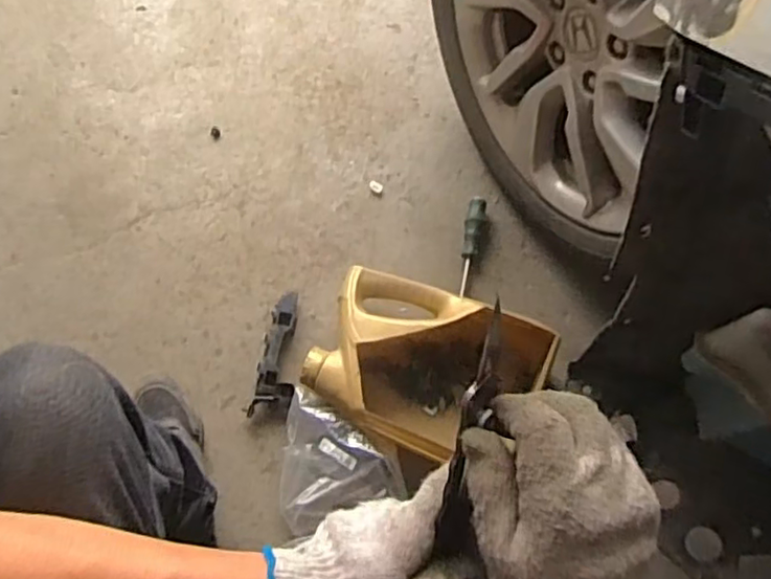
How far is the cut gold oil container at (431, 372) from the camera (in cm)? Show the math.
Edge pixels: (339, 295), (544, 386)
Actual span ≈ 30.0 cm
Apparent span = √((544 − 339)² + (386 − 295)²) = 224 px
Focal length ≈ 660 px
Distance = focal length × actual span / apparent span = 660 × 30.0 / 224 = 88.4 cm
